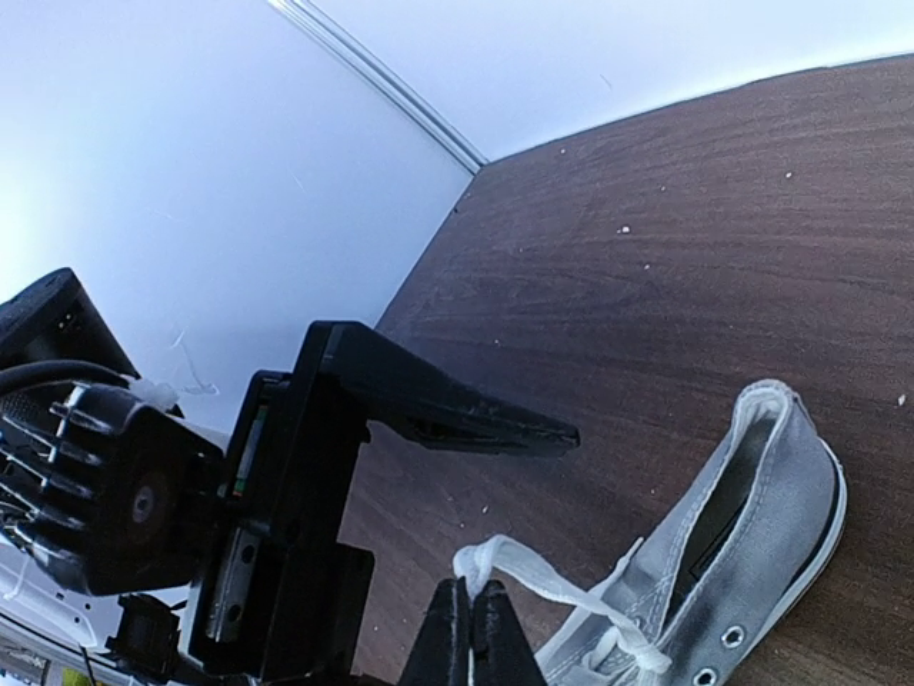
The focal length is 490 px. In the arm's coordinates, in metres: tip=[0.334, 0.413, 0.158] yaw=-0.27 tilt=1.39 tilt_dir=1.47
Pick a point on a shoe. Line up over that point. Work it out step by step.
Shoe: at (703, 589)
Spot straight below the gripper: (623, 643)
Error right in the image ≈ 0.022 m
Error up in the image ≈ 0.013 m
Image right, in the arm's axes = (cos(yaw), sin(yaw)) = (cos(-0.27), sin(-0.27)) = (0.964, -0.267)
Image up, in the arm's axes = (-sin(yaw), cos(yaw)) = (0.267, 0.964)
Move = error right × image right + error up × image up = 0.022 × (0.964, -0.267) + 0.013 × (0.267, 0.964) = (0.025, 0.007) m
Goal = tip + move = (0.334, 0.413) + (0.025, 0.007) = (0.359, 0.420) m
Length of the move = √(0.025² + 0.007²) = 0.026 m
Lined up to begin with (within 0.02 m)? 0.026 ≥ 0.02, so no
